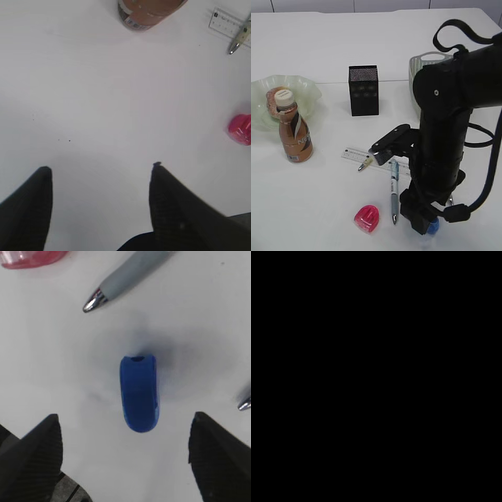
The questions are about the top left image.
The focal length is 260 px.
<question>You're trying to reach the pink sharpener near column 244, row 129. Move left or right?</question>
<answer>right</answer>
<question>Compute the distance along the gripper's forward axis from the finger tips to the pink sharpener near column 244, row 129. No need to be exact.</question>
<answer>roughly 22 centimetres</answer>
